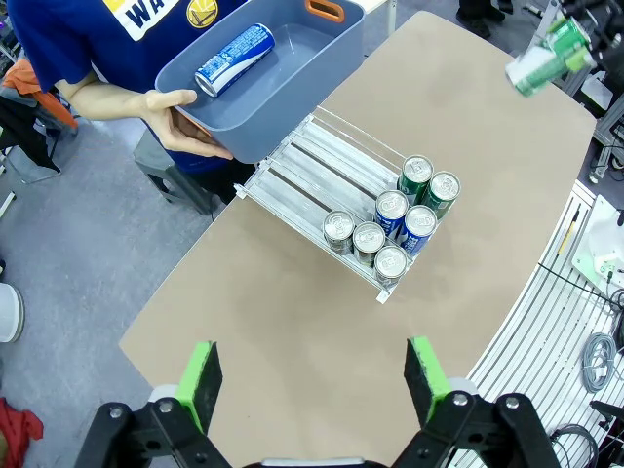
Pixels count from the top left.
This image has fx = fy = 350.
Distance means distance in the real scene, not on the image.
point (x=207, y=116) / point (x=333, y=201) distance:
30.9 centimetres
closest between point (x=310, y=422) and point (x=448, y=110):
point (x=310, y=422)
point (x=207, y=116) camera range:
50.5 centimetres
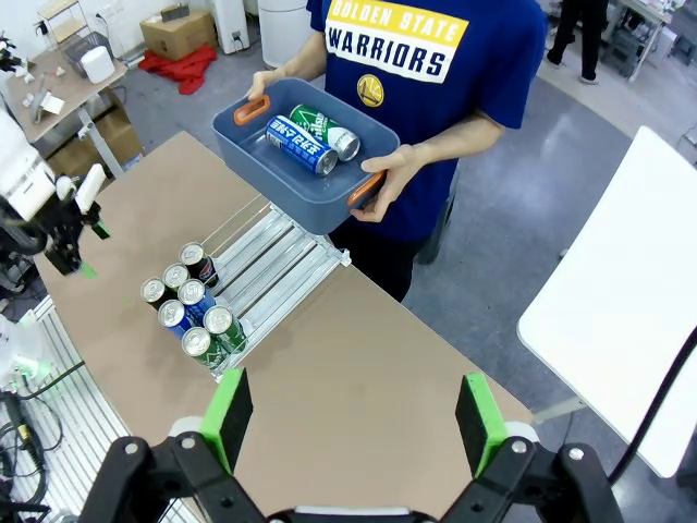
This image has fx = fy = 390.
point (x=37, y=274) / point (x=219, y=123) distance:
195.4 centimetres
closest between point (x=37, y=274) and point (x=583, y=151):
point (x=37, y=274)
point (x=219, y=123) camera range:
64.3 centimetres
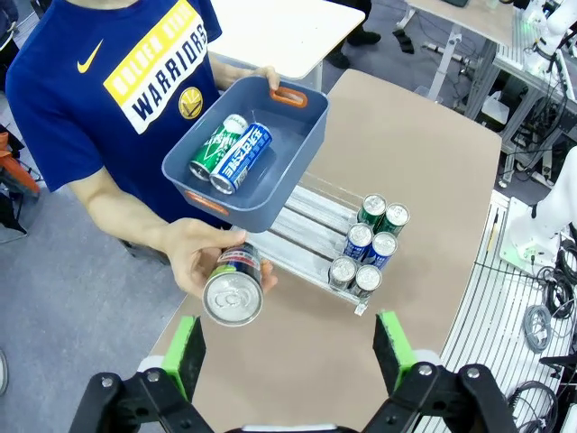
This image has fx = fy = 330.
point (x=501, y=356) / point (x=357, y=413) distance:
49.7 centimetres
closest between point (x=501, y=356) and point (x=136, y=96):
point (x=136, y=96)
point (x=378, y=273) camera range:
62.5 centimetres
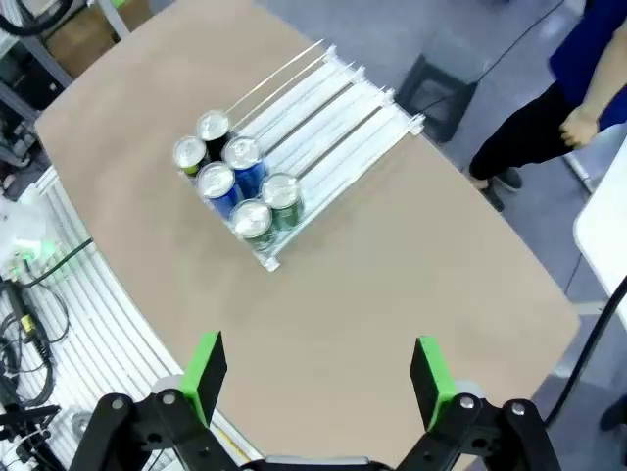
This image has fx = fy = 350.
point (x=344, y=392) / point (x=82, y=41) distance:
197.1 centimetres
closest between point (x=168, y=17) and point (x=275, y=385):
point (x=275, y=385)
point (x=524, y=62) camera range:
166.4 centimetres
